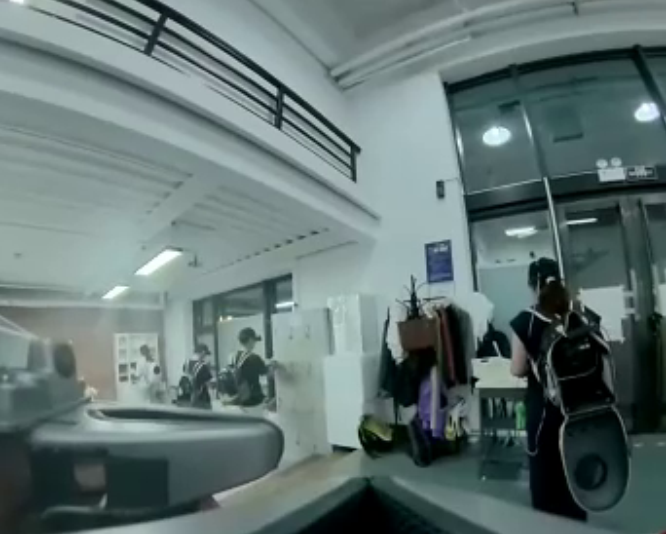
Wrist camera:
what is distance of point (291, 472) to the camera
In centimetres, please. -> 240.0 centimetres
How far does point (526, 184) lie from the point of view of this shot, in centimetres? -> 270.6 centimetres
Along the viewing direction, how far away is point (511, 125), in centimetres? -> 296.5 centimetres
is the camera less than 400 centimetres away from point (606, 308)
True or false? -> true
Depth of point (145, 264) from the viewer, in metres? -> 3.368 metres
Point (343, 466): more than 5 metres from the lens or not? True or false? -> false
